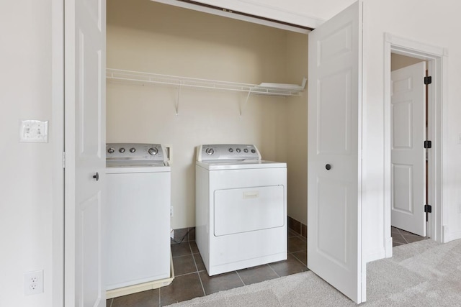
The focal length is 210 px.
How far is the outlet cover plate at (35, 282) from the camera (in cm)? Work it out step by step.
Opposite edges: (34, 270), (34, 294)
Physical span ≈ 11.0 cm
Span in pixels = 294 - 270 = 24 px
Depth = focal length × physical span / span in pixels = 210 × 11.0 / 24 = 96.2 cm
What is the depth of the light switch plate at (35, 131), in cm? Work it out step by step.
Opposite edges: (19, 131), (48, 131)
Physical span ≈ 12.8 cm
Span in pixels = 48 - 19 = 29 px
Depth = focal length × physical span / span in pixels = 210 × 12.8 / 29 = 92.7 cm
